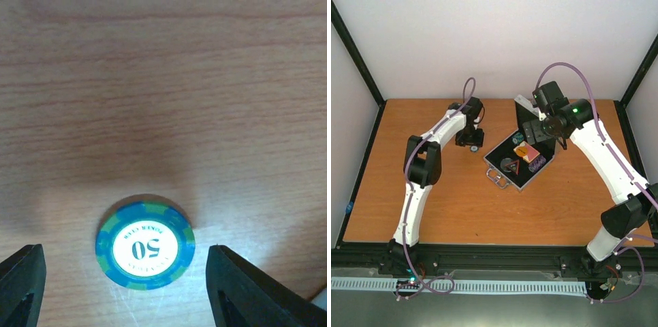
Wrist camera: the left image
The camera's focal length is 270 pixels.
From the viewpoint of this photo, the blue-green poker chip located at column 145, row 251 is 11 cm away.
